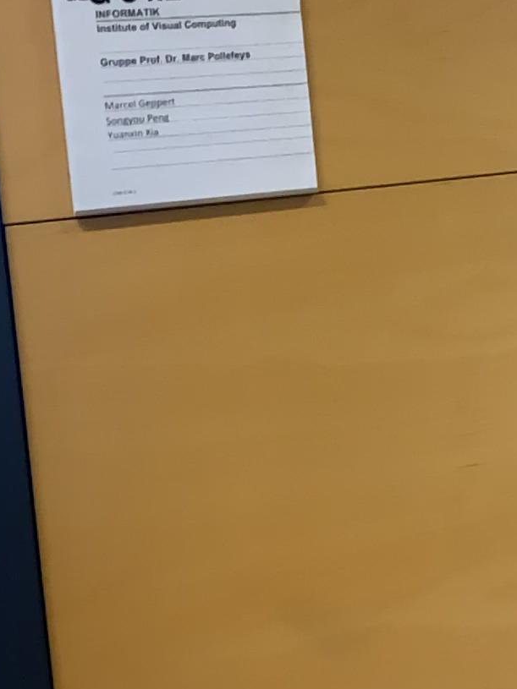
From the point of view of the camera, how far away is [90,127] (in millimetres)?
1102

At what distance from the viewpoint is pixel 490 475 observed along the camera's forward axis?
4.05ft

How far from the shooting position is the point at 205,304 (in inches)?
45.2

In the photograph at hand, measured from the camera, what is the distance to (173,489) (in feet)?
3.79

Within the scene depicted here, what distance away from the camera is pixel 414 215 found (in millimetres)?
1194

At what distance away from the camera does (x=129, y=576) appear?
1150 millimetres

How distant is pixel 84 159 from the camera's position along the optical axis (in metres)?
1.10

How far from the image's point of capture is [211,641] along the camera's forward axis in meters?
1.18

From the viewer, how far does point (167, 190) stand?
3.70ft

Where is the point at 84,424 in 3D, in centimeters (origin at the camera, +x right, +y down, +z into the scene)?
(-14, 7, 113)
